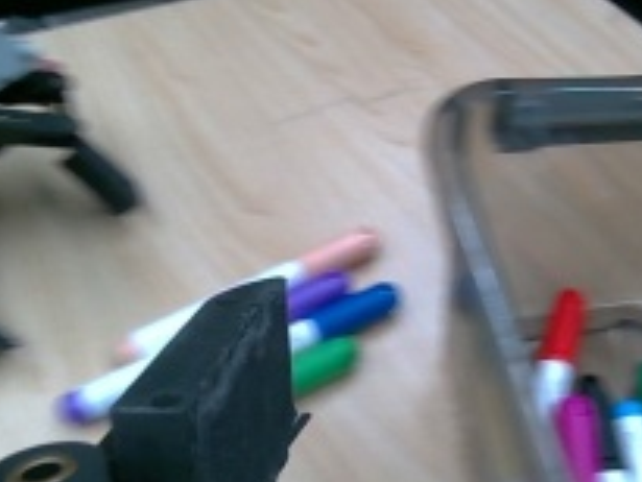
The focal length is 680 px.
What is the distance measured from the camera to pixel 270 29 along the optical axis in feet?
1.622

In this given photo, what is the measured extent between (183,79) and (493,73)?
0.204m

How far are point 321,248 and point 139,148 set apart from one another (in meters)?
0.137

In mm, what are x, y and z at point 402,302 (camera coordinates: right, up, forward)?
(41, -31, 339)

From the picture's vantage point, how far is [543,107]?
248 millimetres

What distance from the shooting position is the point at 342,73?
1.515ft

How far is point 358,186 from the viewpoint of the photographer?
39.3 centimetres

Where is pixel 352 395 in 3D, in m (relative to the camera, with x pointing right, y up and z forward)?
(0.015, -0.070, 0.305)

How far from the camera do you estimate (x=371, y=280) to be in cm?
34.8

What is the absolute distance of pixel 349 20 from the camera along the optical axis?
0.504 meters

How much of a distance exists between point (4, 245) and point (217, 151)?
119 mm

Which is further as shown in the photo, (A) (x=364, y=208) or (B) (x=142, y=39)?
(B) (x=142, y=39)

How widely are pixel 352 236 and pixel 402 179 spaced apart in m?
0.066

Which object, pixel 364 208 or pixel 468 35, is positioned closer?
pixel 364 208

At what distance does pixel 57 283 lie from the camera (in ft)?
1.152

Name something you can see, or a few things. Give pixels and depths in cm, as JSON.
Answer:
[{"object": "box", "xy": [634, 439], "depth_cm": 26.4}]

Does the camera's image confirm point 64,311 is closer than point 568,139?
No

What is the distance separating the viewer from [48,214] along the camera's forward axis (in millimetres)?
381
